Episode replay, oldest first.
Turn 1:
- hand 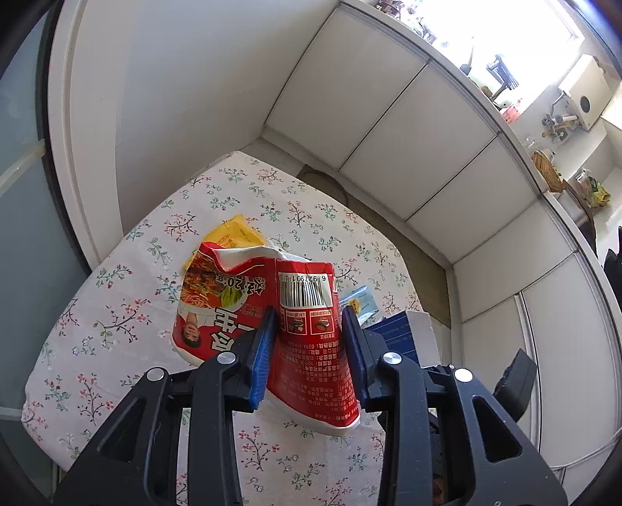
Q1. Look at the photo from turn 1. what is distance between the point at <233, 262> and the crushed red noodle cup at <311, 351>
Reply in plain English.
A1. A string stretched from the point at <233, 262> to the crushed red noodle cup at <311, 351> would measure 6.8 cm.

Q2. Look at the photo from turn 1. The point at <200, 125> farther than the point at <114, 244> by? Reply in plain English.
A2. The point at <200, 125> is farther from the camera than the point at <114, 244> by 23.4 cm.

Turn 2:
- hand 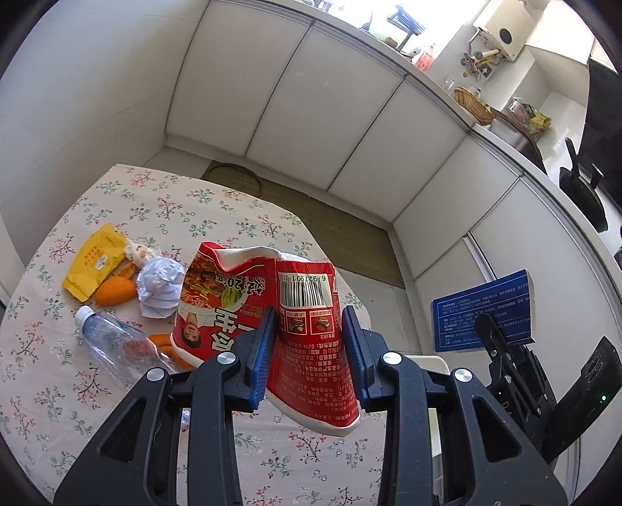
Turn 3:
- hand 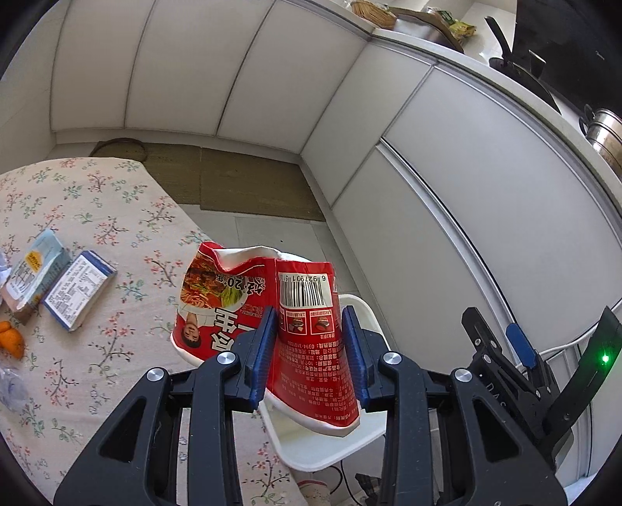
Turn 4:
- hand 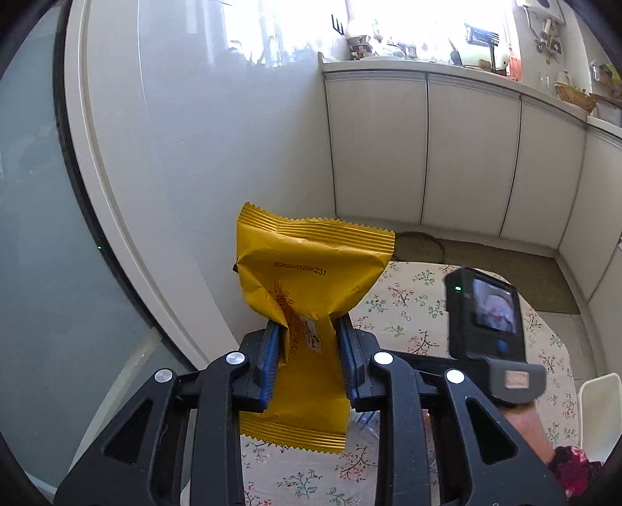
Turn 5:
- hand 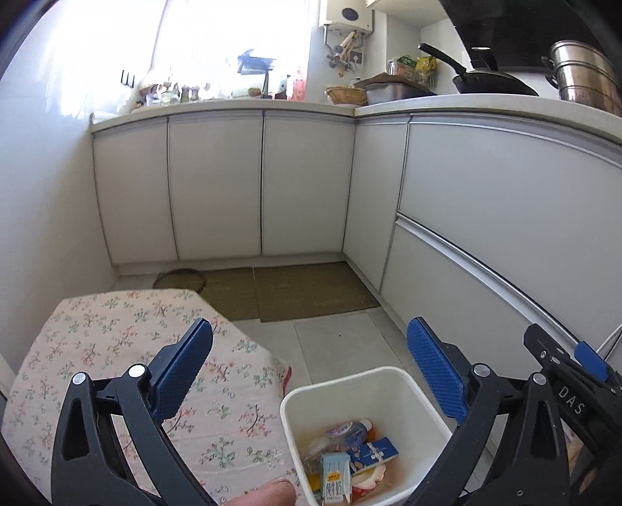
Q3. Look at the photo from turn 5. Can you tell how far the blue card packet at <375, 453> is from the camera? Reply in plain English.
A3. The range from the camera to the blue card packet at <375, 453> is 32.9 cm.

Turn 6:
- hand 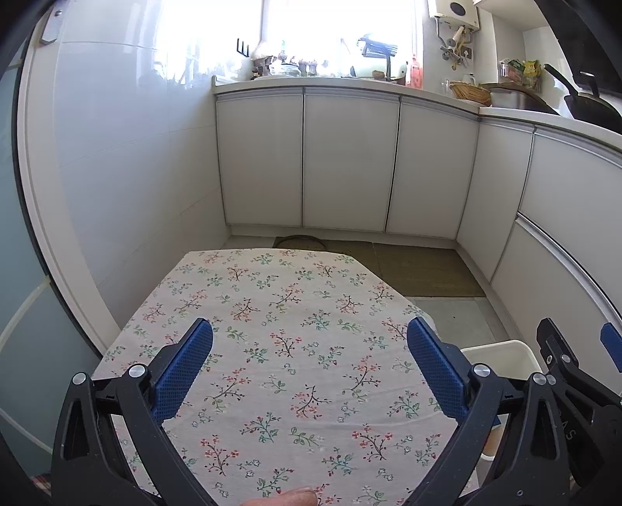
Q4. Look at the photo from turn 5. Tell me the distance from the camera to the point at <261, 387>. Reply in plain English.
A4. Judging by eye, the point at <261, 387> is 32.3 cm from the camera.

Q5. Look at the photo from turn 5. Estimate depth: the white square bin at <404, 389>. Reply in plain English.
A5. Relative to the camera, the white square bin at <404, 389> sits at a depth of 33.9 cm.

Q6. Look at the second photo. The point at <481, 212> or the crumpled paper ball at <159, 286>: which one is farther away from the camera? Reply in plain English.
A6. Of the point at <481, 212> and the crumpled paper ball at <159, 286>, the one with the larger depth is the point at <481, 212>.

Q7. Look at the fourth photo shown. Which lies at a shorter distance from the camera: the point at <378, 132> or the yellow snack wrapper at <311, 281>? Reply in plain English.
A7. From the camera's viewpoint, the closer of the point at <378, 132> and the yellow snack wrapper at <311, 281> is the yellow snack wrapper at <311, 281>.

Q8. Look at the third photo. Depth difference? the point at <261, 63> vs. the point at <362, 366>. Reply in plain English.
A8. From the viewpoint, the point at <261, 63> is farther than the point at <362, 366> by approximately 56.3 cm.

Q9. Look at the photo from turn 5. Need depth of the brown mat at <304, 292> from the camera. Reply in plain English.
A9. Judging by eye, the brown mat at <304, 292> is 99.6 cm from the camera.

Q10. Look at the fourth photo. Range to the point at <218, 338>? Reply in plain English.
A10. The depth of the point at <218, 338> is 28.4 cm.

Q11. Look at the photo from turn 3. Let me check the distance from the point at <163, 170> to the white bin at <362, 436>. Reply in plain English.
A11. A string stretched from the point at <163, 170> to the white bin at <362, 436> would measure 92.3 cm.

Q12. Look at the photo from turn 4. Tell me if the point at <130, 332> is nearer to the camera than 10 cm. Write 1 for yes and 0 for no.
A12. 0

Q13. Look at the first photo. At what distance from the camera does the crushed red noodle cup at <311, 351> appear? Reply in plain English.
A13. The camera is separated from the crushed red noodle cup at <311, 351> by 9.8 cm.

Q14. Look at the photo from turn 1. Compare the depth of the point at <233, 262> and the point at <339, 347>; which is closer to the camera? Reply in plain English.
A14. Of the point at <339, 347> and the point at <233, 262>, the one nearer the lens is the point at <339, 347>.

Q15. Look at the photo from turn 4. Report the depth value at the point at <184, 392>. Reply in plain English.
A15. Seen from the camera, the point at <184, 392> lies at a depth of 6.0 cm.

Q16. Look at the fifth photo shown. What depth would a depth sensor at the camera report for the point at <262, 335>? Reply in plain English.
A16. The camera sees the point at <262, 335> at a depth of 76.1 cm.

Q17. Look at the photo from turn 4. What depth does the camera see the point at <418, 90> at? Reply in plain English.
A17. The camera sees the point at <418, 90> at a depth of 65.1 cm.

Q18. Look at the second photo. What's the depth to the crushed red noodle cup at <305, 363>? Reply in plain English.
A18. The depth at the crushed red noodle cup at <305, 363> is 9.9 cm.

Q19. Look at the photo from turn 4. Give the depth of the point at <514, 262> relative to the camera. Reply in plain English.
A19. Looking through the camera, the point at <514, 262> is about 79.7 cm away.

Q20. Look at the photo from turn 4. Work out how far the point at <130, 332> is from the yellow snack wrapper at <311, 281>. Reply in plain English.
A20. A straight line from the point at <130, 332> to the yellow snack wrapper at <311, 281> would be 20.0 cm long.

